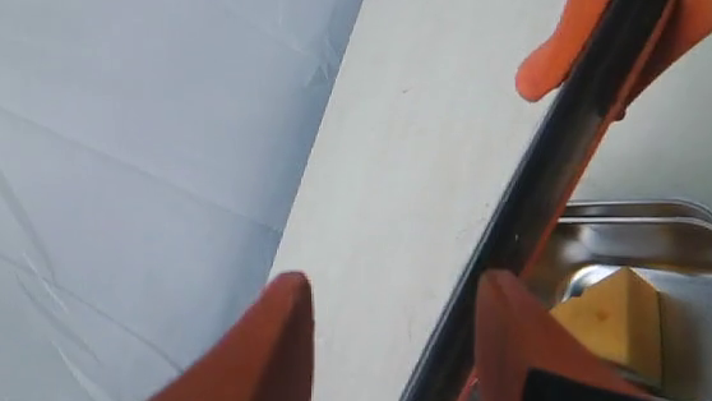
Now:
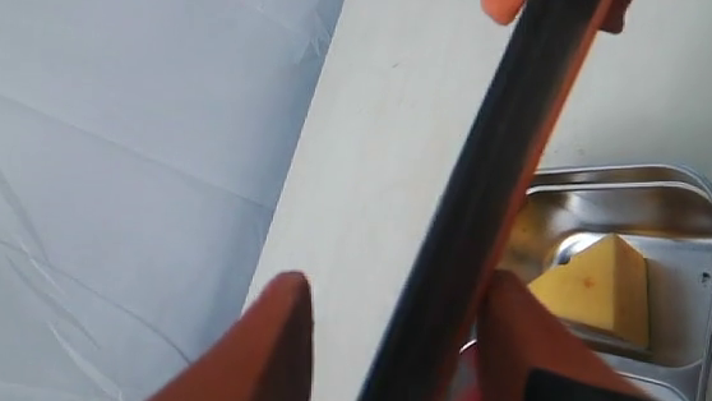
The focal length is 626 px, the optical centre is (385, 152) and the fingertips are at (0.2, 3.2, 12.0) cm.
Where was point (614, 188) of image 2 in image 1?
[627, 222]
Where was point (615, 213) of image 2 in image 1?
[628, 247]
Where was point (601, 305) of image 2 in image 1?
[615, 339]
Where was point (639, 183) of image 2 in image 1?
[653, 218]
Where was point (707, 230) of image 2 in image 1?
out of view
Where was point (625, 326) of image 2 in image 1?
[639, 360]
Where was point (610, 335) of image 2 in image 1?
[624, 368]
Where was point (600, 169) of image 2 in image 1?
[614, 203]
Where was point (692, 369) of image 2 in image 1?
out of view
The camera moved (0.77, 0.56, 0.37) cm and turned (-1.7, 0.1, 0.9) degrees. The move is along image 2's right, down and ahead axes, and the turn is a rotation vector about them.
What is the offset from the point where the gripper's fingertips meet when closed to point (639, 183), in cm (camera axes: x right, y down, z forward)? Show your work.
Match in image 1: (653, 218)
Lens distortion: small, but there's too little parallax to triangulate reliably
Depth by eye ≈ 30.3 cm
Right of the camera = (x - centre x) · depth / focal length = (639 - 385) · 30.3 / 626 = 12.3 cm
Down from the camera = (y - centre y) · depth / focal length = (183 - 152) · 30.3 / 626 = 1.5 cm
From the fingertips = (right, down, depth) - fingertips = (12.3, 1.5, 30.3) - (0.2, 3.2, 12.0) = (12.1, -1.7, 18.3) cm
Between the fingers? no
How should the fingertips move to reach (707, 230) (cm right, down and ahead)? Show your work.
Match in image 1: out of view, so can't triangulate
Depth by eye ≈ 30.4 cm
Right of the camera ≈ 15.4 cm
Down from the camera ≈ 3.7 cm
From the fingertips = (right, down, depth) - fingertips = (15.4, 3.7, 30.4) - (0.2, 3.2, 12.0) = (15.2, 0.5, 18.4) cm
Between the fingers? no
